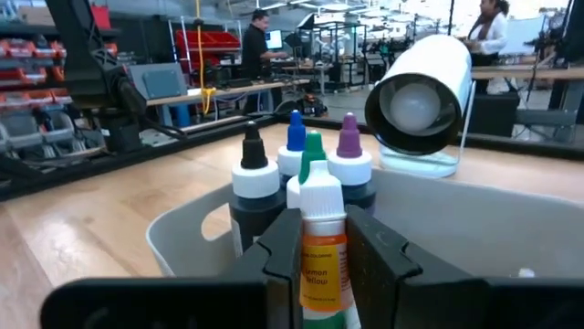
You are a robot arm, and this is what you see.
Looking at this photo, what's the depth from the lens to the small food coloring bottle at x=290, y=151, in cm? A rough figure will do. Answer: roughly 20 cm
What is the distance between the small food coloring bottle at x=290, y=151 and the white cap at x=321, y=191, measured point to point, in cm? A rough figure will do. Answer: roughly 10 cm
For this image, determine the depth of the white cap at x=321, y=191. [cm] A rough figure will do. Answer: roughly 10 cm
